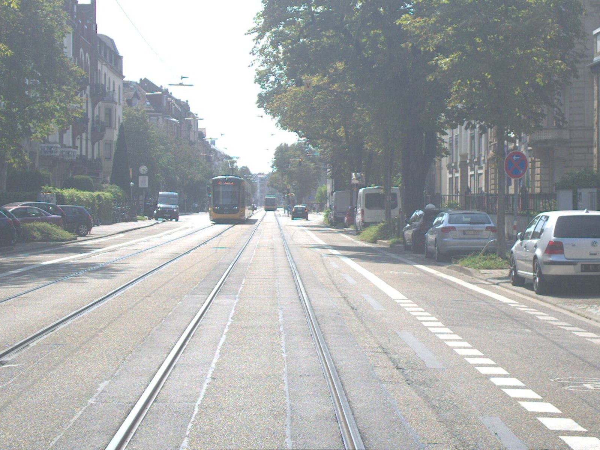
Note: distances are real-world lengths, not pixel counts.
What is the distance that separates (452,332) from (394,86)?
3486 cm

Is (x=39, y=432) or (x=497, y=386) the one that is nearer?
(x=39, y=432)

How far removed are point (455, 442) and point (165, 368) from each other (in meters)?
3.95

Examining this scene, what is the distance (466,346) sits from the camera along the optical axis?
1372 centimetres

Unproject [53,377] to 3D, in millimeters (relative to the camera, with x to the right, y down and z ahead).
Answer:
(-2056, 1266, 10715)

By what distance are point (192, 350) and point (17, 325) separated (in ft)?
10.0

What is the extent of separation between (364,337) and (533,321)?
3.38 metres

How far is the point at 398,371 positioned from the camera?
11579 millimetres

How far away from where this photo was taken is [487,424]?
8.90 metres

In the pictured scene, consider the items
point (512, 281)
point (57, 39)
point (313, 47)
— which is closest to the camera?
point (512, 281)

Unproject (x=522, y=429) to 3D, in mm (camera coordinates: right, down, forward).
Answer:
(1532, 1401, 8849)

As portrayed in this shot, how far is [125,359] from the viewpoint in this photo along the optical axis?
39.4 feet

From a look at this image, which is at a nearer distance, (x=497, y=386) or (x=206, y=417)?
(x=206, y=417)

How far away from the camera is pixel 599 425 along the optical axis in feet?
30.1

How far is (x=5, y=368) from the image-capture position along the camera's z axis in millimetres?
11652

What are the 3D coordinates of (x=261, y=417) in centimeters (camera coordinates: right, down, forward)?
(-27, 133, 895)

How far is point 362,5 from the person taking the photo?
4573 cm

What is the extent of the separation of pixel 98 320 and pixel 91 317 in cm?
70

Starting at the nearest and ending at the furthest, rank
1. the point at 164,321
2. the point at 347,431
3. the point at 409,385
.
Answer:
the point at 347,431, the point at 409,385, the point at 164,321

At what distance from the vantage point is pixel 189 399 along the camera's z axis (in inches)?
379

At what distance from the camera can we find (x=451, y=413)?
9364mm

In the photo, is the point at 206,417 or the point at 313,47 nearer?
the point at 206,417

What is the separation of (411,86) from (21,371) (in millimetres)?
37701
